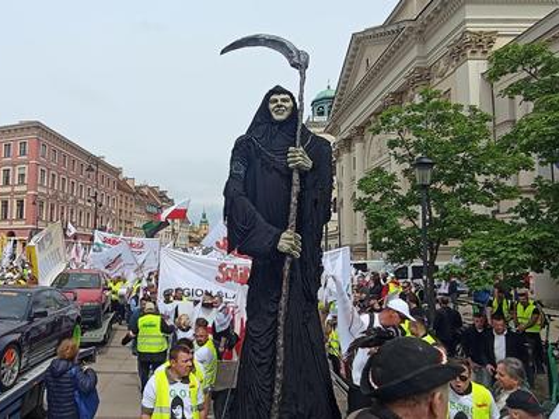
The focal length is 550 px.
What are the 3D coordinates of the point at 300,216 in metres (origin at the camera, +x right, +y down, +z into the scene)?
(0.14, 0.05, 3.96)

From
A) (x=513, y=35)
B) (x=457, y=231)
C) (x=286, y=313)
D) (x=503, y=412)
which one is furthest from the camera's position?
(x=513, y=35)

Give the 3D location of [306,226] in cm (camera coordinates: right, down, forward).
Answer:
(18, 12, 395)

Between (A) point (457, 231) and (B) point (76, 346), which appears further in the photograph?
(A) point (457, 231)

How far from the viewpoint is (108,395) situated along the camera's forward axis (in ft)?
31.4

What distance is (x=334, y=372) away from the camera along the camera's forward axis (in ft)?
31.9

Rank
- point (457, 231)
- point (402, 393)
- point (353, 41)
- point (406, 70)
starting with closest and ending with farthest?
point (402, 393)
point (457, 231)
point (406, 70)
point (353, 41)

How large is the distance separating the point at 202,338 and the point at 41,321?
3.27 m

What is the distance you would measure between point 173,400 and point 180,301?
5.76 m

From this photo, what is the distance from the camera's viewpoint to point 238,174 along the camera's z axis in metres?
3.98

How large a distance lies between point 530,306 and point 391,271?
21.6m

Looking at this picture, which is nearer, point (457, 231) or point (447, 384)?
point (447, 384)

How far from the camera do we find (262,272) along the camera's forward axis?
12.9 ft

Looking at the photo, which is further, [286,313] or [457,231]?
[457,231]

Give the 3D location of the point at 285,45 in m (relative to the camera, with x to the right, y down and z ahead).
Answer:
(0.03, -1.16, 3.95)

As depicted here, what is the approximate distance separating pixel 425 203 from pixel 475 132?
5.14 meters

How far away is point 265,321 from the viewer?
12.5 ft

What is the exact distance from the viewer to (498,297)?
1127 centimetres

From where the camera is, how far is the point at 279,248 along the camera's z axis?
3.49m

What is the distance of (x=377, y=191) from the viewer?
17.3 meters

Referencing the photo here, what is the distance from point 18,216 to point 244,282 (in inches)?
2368

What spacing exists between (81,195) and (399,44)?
50.1 metres

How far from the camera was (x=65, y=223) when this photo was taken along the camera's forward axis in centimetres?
6813
